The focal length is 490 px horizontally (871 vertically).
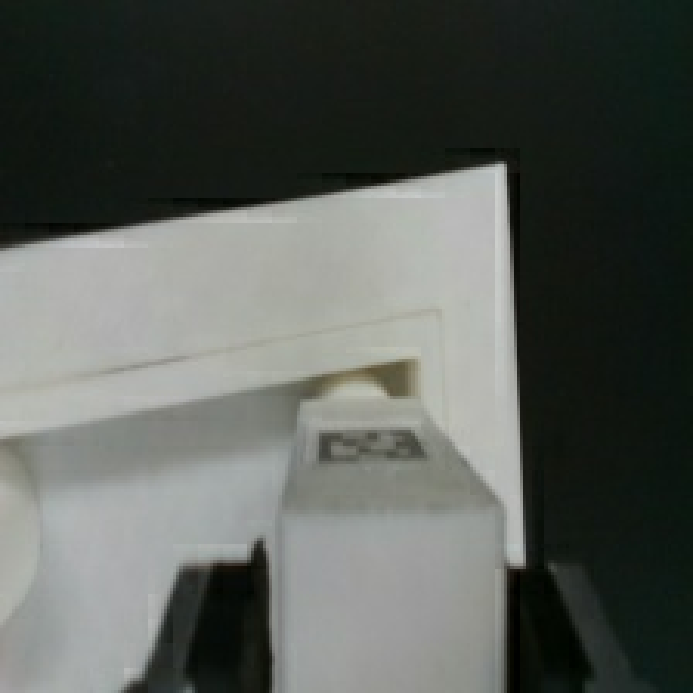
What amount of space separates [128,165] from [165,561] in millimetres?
71

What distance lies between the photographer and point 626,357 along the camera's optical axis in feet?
0.55

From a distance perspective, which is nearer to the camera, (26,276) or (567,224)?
(26,276)

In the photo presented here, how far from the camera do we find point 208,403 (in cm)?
15.5

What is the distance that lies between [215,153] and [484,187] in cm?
8.2

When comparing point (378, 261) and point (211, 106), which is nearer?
point (378, 261)

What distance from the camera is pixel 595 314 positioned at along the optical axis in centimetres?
16.6

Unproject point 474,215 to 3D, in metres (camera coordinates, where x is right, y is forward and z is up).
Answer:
(0.034, 0.134, 0.019)

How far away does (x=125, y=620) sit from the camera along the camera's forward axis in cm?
15.7

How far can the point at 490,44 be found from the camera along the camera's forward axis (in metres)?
0.16

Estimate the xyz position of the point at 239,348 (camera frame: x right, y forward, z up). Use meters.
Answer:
(-0.030, 0.130, -0.001)

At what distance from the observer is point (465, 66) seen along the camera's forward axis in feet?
0.52

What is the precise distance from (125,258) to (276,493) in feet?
0.20

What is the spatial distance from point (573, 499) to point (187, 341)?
0.13m

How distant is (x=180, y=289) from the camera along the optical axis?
0.421ft

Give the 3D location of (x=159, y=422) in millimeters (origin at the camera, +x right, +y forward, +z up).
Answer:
(-61, 154, -14)

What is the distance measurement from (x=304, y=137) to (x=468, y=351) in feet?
0.21

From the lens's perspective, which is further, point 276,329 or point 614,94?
point 614,94

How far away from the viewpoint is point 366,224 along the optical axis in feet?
0.43

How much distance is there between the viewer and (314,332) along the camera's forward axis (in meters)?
0.13

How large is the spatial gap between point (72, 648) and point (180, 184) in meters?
0.09
